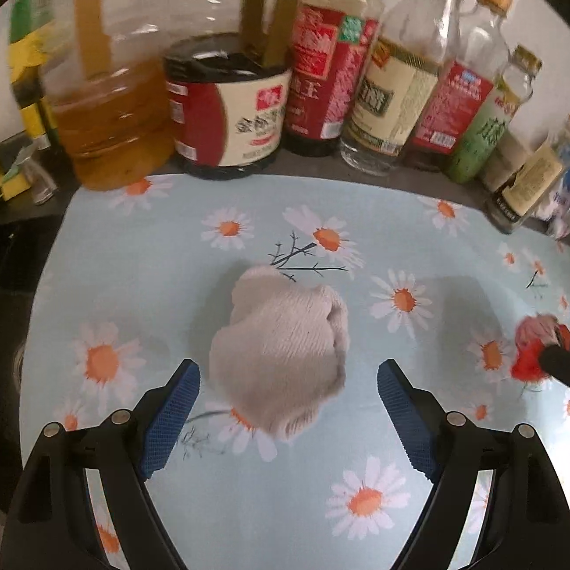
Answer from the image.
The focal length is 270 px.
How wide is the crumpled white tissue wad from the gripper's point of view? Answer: approx. 6.6 centimeters
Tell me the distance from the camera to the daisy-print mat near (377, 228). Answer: approx. 21.7 centimeters
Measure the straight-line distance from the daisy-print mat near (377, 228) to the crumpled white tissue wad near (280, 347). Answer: approx. 14.9 centimeters
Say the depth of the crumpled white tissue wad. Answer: approx. 11.7 centimeters
